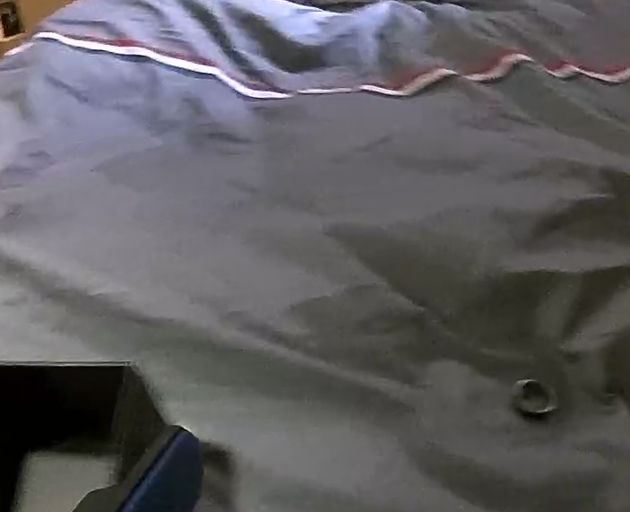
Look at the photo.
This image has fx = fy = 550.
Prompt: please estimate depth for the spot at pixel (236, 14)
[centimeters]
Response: 48.7 cm

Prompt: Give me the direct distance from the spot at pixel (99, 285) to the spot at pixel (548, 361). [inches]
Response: 9.2 in

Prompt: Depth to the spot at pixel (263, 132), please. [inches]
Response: 16.8 in

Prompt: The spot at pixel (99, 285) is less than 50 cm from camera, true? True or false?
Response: true

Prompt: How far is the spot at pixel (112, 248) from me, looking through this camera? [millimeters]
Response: 309 mm

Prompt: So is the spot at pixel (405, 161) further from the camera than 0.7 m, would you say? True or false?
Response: false

